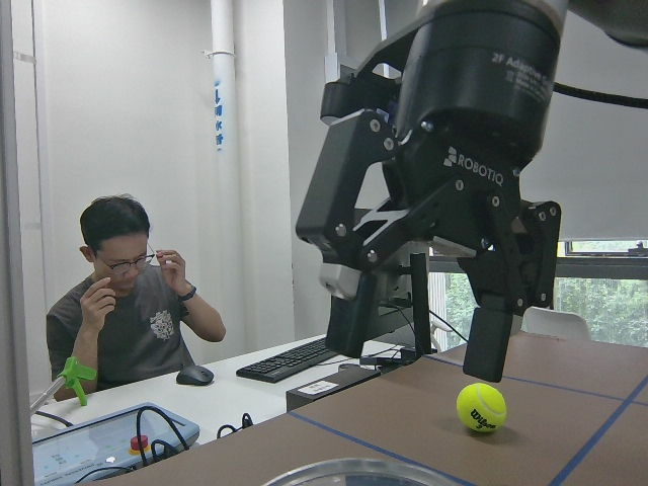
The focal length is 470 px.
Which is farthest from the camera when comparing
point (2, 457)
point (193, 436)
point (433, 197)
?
point (193, 436)

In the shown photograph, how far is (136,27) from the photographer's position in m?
2.584

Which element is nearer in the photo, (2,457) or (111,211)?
(2,457)

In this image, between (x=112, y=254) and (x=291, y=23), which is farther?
(x=291, y=23)

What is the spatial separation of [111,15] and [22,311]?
252.3 centimetres

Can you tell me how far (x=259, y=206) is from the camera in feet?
8.599

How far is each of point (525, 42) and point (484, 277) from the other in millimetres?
115

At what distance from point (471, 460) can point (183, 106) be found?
2647 millimetres

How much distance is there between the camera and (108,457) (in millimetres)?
789

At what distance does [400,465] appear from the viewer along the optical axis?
1.903 ft

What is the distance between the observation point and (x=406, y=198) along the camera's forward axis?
21.2 centimetres

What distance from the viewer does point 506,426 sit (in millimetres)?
692

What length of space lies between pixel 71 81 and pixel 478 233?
8.631ft

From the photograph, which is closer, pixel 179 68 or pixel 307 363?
pixel 307 363

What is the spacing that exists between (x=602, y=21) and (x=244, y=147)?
2511 mm

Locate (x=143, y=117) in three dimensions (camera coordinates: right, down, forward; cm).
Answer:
(-100.3, -70.6, 260.8)

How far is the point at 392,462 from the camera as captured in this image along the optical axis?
1.930 feet

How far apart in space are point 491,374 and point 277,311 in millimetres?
2348

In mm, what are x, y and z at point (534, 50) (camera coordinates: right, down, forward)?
(94, -87, 210)

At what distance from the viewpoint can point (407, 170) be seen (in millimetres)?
208

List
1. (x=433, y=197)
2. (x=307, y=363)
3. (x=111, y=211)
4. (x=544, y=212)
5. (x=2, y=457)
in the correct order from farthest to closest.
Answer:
(x=307, y=363)
(x=111, y=211)
(x=2, y=457)
(x=544, y=212)
(x=433, y=197)

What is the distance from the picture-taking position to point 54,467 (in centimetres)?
76.1

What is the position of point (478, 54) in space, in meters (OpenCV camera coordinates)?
(0.068, -0.084, 0.208)
